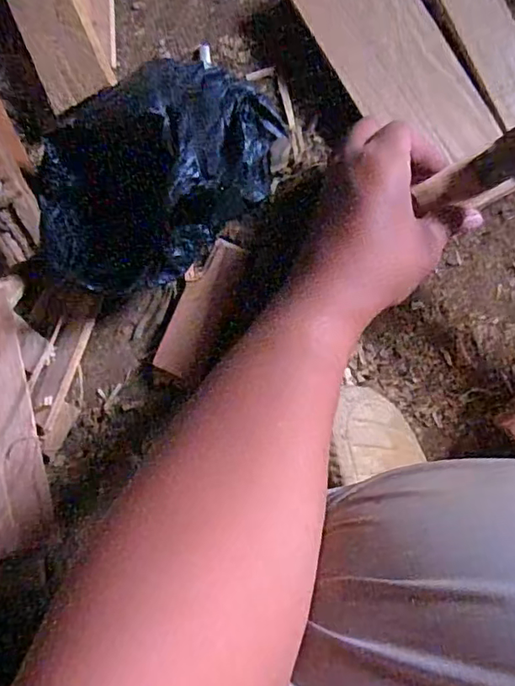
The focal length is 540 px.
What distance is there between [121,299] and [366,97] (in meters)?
0.23

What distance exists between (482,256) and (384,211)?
0.11 meters

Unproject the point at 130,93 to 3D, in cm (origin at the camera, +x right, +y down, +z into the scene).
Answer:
(-9.2, -18.1, 39.5)

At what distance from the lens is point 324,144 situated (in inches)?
15.98

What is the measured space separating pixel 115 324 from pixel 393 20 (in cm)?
29.9

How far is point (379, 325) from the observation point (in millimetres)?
398

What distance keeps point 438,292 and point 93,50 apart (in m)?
0.31

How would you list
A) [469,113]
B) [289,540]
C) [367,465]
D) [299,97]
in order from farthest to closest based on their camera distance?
[299,97] > [469,113] > [367,465] > [289,540]

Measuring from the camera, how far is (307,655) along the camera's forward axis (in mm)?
198

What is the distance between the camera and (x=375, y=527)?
0.21 meters

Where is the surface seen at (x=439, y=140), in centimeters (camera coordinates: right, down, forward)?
(12.7, -14.1, 37.9)

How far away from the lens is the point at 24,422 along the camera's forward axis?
0.41 m

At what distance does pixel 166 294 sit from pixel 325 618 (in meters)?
0.28

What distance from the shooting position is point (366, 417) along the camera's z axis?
1.084 feet

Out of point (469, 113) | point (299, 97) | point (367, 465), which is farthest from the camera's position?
point (299, 97)

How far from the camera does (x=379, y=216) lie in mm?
322

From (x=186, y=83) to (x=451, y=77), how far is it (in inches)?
7.42

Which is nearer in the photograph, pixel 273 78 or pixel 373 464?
pixel 373 464

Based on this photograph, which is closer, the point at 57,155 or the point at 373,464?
the point at 373,464

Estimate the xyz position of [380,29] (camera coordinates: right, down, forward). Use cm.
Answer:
(8.8, -22.4, 38.6)

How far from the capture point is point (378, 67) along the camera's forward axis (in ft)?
1.27

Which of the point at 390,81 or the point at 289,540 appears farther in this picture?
the point at 390,81

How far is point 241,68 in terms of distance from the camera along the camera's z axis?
42.1 centimetres
